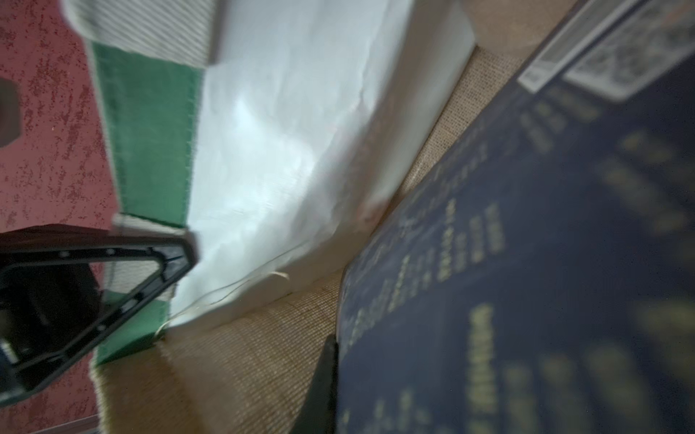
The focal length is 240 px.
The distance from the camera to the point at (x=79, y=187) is 0.422m.
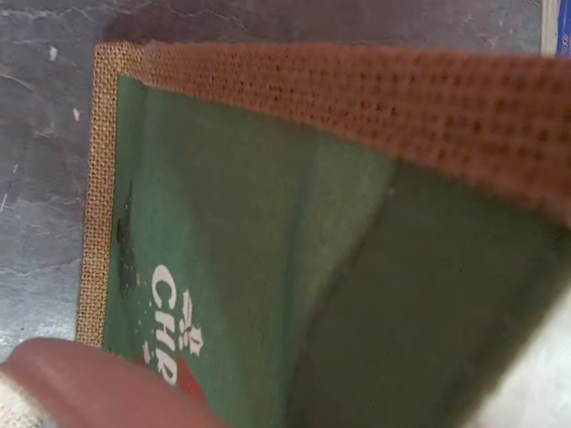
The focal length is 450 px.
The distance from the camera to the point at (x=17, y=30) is 0.226m.
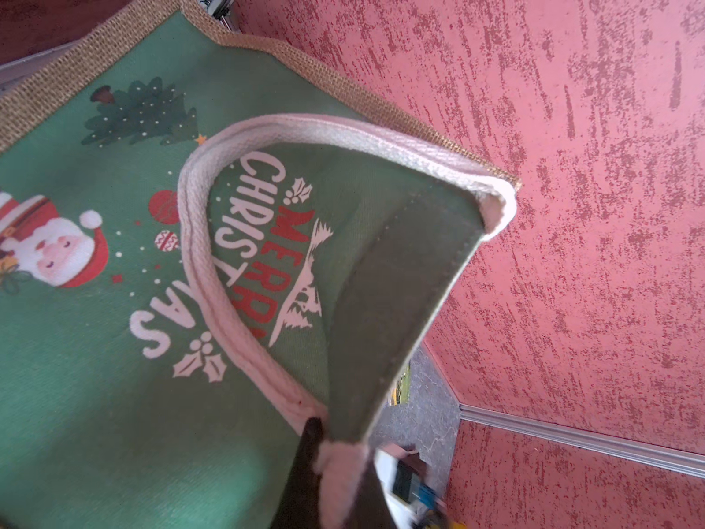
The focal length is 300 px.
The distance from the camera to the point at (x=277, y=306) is 0.139m.
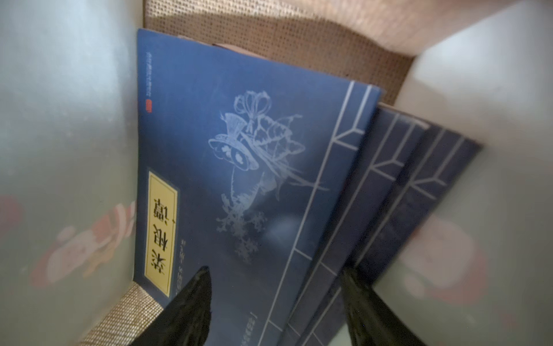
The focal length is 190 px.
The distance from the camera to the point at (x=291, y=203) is 0.092m.
